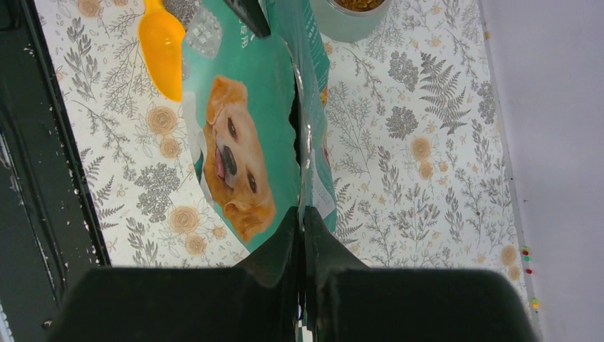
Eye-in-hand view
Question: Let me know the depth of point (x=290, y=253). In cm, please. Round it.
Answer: It's about 9 cm away.

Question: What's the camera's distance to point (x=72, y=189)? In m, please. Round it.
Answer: 0.41 m or so.

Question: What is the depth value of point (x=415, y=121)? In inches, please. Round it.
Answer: Its depth is about 21 in.

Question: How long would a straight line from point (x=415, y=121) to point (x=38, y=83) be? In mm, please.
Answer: approx 565 mm

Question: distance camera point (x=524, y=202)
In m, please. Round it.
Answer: Roughly 0.62 m from the viewpoint.

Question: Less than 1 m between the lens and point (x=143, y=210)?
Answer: Yes

